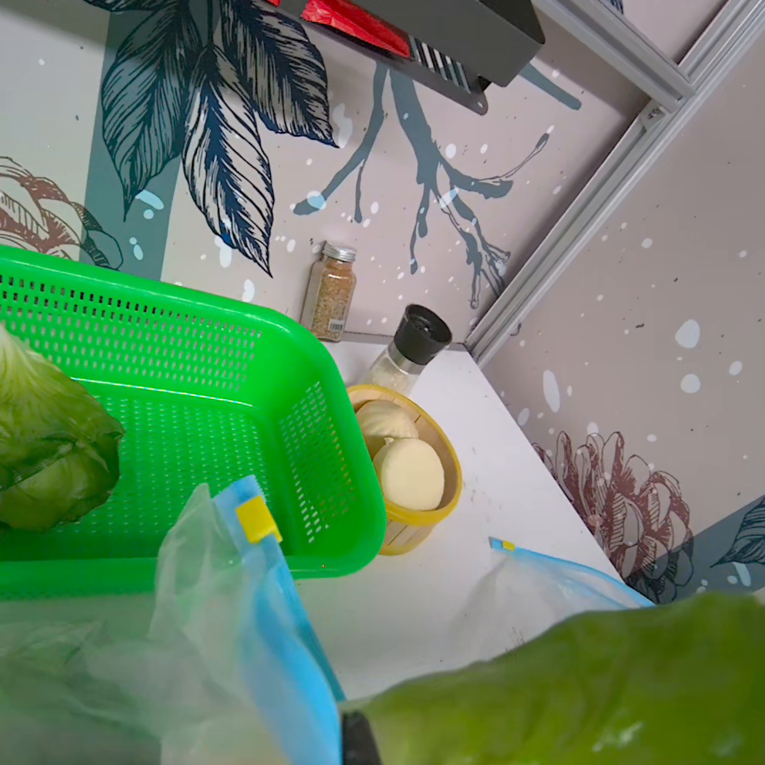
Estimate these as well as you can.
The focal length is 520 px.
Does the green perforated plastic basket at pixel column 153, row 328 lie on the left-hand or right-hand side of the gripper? I'd say left.
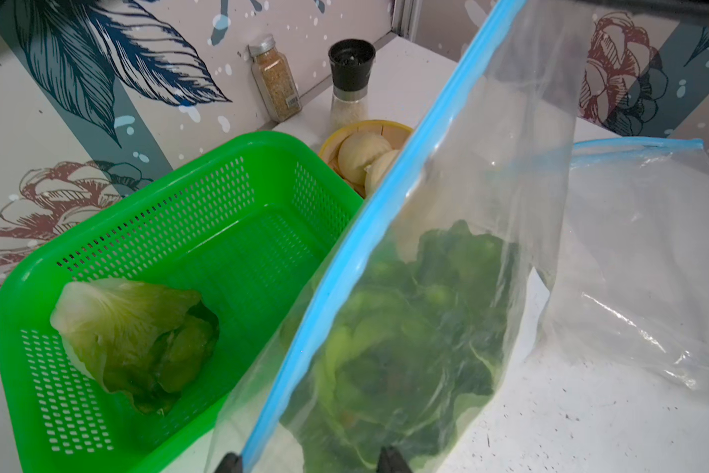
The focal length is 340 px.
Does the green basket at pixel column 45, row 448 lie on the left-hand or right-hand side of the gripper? I'd say left.
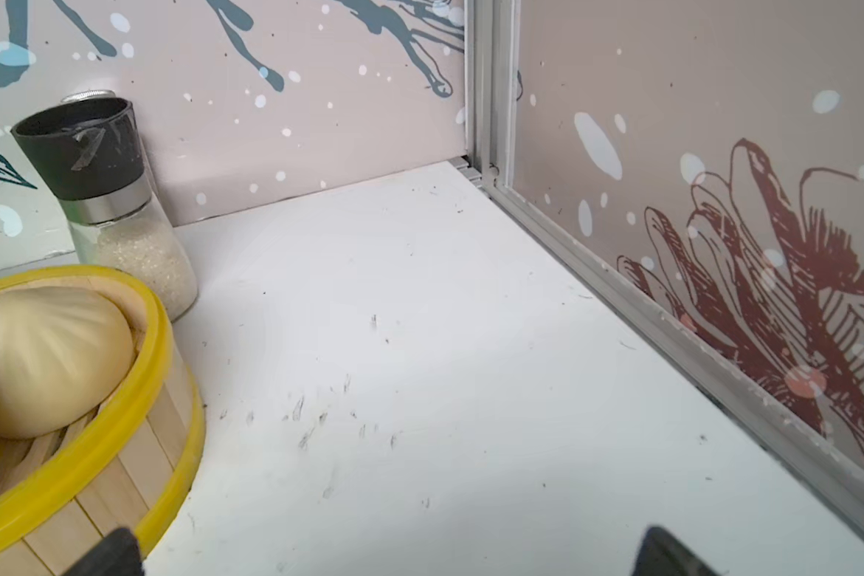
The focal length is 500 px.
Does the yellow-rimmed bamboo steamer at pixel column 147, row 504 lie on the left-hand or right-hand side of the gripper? I'd say left.
